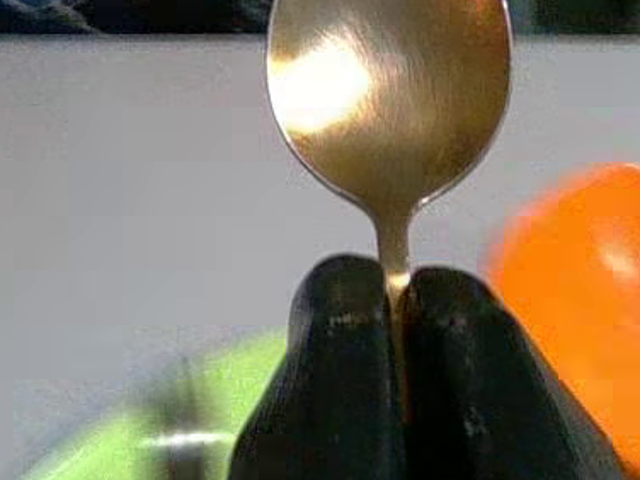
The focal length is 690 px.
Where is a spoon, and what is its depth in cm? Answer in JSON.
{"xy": [387, 26], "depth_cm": 11.9}
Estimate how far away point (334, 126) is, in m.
0.118
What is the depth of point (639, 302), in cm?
29.4
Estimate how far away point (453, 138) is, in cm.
11.9
